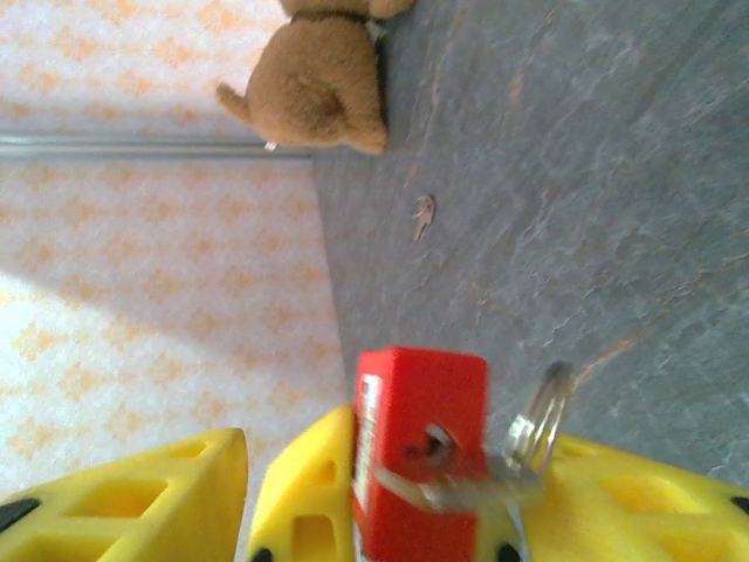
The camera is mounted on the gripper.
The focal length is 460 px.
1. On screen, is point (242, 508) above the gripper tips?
No.
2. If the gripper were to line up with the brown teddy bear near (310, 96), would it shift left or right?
I'm going with left.
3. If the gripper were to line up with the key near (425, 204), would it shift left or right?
I'm going with right.
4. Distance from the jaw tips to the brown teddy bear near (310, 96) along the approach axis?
0.414 m along the approach axis.
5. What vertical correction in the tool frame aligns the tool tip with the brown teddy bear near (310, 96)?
You need 0.036 m up.
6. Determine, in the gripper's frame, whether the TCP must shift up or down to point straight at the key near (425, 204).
It's down in the gripper's frame.
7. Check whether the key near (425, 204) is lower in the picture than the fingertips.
No.
